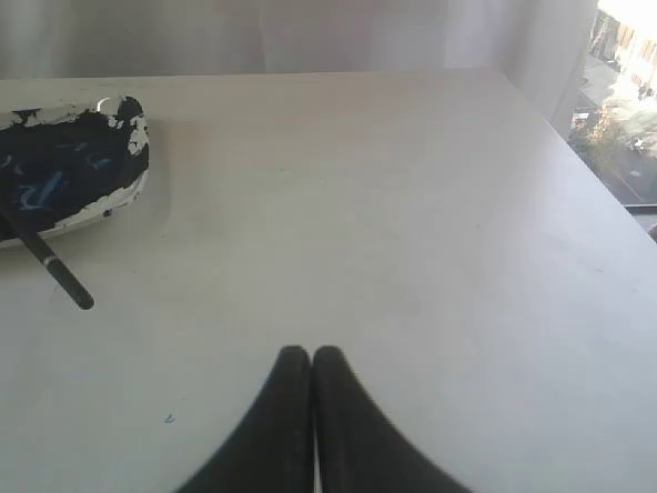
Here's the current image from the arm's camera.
If the brush seen at (31, 237) were pushed a little toward the left edge of the frame, would it get farther from the centre?
Answer: Yes.
With x increasing rightward, is the step dx from the dish seen at (112, 204) to the image centre positive?
Answer: Yes.
